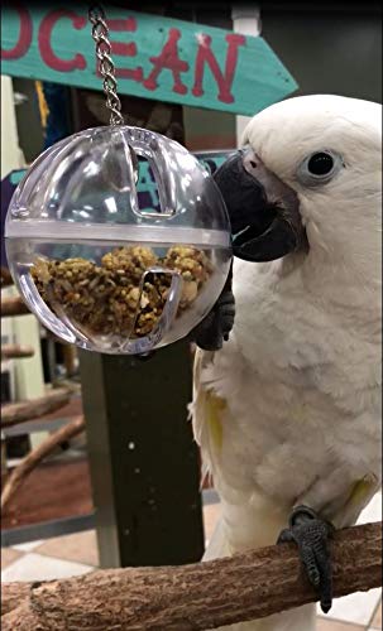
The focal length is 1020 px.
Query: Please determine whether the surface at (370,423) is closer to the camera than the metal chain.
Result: Nope.
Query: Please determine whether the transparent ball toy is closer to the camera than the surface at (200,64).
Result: Yep.
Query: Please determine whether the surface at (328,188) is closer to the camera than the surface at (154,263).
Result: Nope.
